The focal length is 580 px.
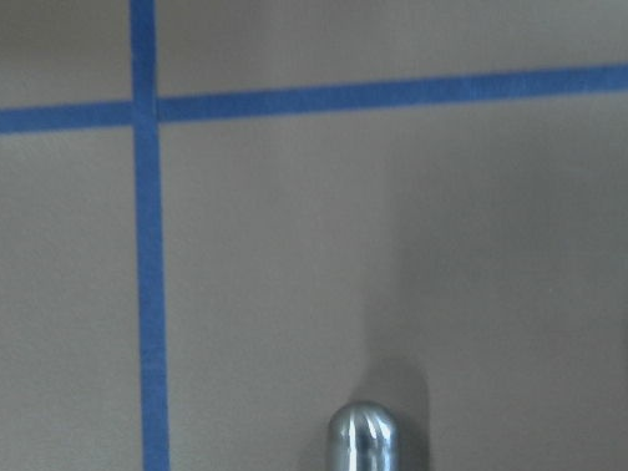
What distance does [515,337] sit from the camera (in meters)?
0.201

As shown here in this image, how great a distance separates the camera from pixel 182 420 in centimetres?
21.3

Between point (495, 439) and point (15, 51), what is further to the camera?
point (15, 51)

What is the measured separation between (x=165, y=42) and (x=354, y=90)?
0.242 feet

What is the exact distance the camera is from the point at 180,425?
0.698 feet

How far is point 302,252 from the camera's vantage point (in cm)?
21.0

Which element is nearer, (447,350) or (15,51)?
(447,350)

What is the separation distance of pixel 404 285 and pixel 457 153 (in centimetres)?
5.1

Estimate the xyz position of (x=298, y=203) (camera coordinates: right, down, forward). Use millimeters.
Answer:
(-6, -12, 211)

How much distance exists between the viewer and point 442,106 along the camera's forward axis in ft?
0.675

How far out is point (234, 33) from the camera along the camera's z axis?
0.705 ft

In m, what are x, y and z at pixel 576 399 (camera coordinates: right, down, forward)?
(0.090, 0.056, 0.198)

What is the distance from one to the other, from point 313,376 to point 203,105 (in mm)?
107

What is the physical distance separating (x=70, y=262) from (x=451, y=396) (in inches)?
5.80

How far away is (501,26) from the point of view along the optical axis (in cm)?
20.4

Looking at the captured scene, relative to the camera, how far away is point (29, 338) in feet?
0.722

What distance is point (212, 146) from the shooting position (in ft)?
0.704

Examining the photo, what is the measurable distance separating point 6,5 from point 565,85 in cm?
21.2

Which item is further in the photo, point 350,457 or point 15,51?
point 15,51

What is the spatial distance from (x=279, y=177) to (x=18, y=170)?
100 millimetres

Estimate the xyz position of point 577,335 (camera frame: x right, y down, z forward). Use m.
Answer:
(0.091, 0.035, 0.199)
